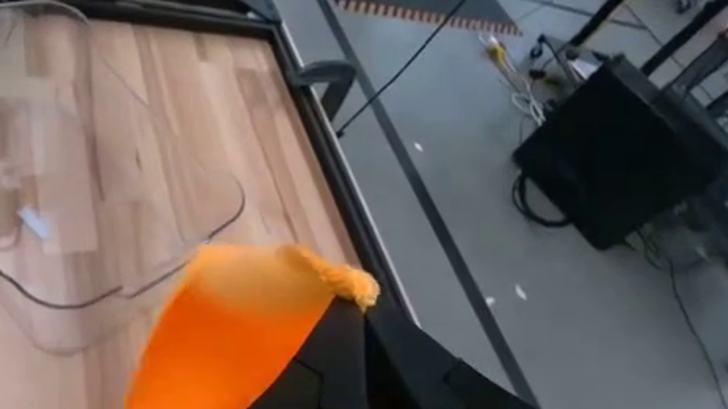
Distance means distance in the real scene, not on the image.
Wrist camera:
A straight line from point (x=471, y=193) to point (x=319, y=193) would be 6 ft long.
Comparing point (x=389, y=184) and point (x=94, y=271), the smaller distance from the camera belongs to point (x=94, y=271).
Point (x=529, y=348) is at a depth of 6 ft.
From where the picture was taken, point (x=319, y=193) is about 2 ft away.
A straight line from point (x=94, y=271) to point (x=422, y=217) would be 5 ft long.
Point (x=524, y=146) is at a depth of 8 ft.
